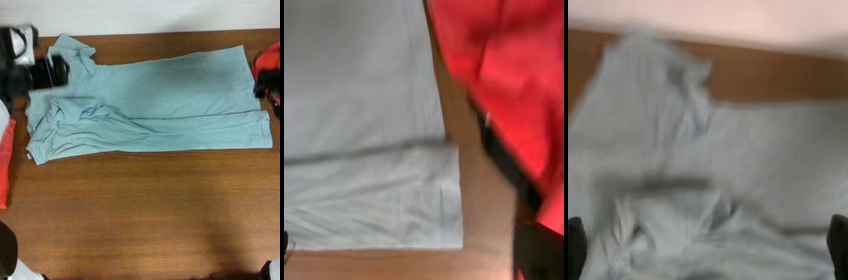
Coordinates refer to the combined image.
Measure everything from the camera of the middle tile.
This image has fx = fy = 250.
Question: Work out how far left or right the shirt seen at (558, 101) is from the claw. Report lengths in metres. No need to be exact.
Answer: For the shirt seen at (558, 101): 0.14 metres to the right.

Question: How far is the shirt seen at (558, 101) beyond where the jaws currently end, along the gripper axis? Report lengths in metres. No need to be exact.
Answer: That'd be 0.15 metres.

